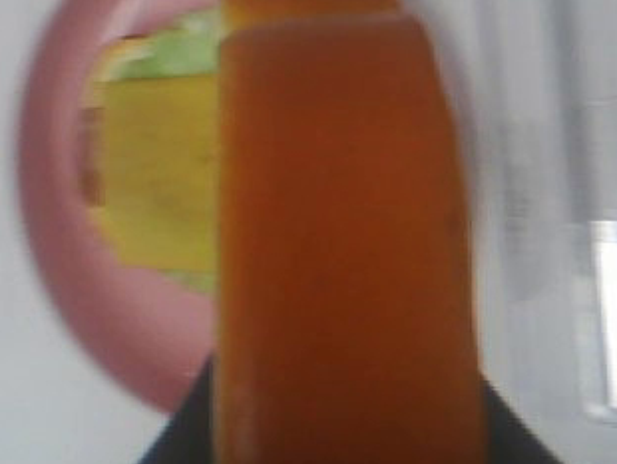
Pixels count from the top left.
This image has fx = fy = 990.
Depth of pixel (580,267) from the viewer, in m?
The camera is 0.355 metres from pixel (580,267).
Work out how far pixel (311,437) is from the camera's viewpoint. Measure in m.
It's 0.075 metres away.
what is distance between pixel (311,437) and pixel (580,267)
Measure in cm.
It comes to 29.6 centimetres.
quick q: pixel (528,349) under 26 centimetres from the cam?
no
